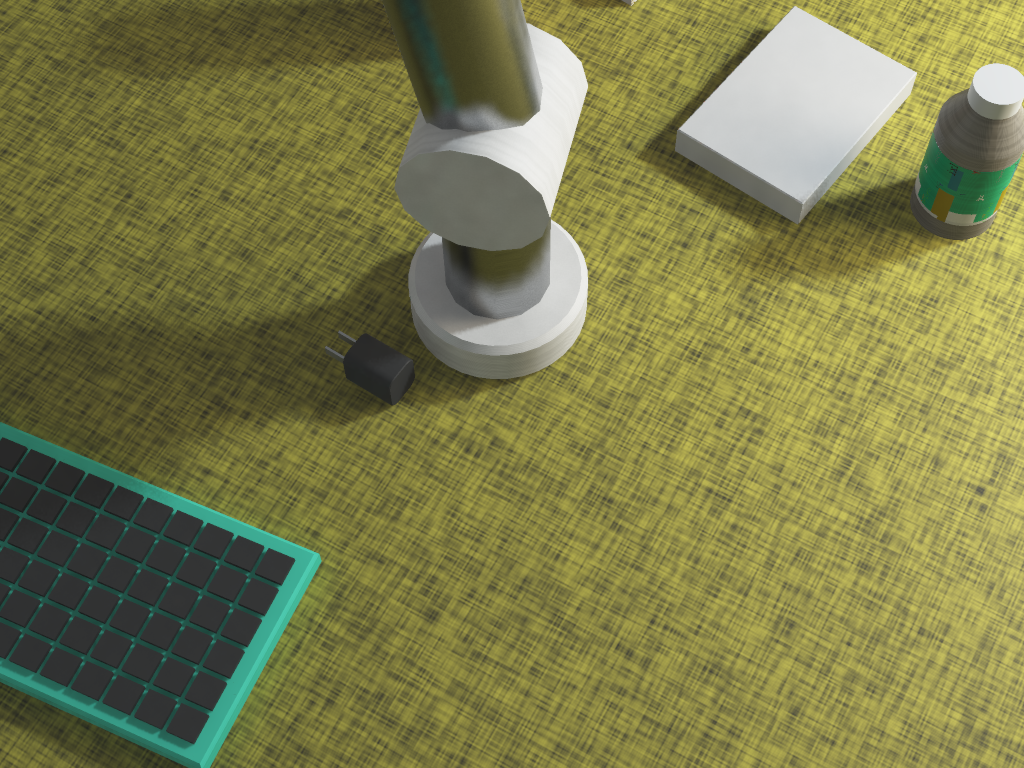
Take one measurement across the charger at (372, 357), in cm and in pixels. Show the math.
True size ≈ 2.9 cm
Endpoints: (357, 384), (382, 342)
Size in the image = √((382 − 357)² + (384 − 342)²) = 49 px
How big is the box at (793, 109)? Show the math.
True size ≈ 9.8 cm
Endpoints: (740, 63), (852, 160)
Size in the image = √((852 − 740)² + (160 − 63)²) = 148 px
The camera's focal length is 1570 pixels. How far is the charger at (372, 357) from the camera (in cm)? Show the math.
Depth = focal length × true size / size in the image = 1570 × 2.9 / 49 = 92.9 cm
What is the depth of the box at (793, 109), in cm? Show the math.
Depth = focal length × true size / size in the image = 1570 × 9.8 / 148 = 104.0 cm
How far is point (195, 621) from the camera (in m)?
0.831
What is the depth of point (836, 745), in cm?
81.1
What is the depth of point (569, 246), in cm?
92.6
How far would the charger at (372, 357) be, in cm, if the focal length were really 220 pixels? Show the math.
Depth = focal length × true size / size in the image = 220 × 2.9 / 49 = 13.0 cm
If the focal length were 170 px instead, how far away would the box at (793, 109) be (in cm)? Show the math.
Depth = focal length × true size / size in the image = 170 × 9.8 / 148 = 11.3 cm
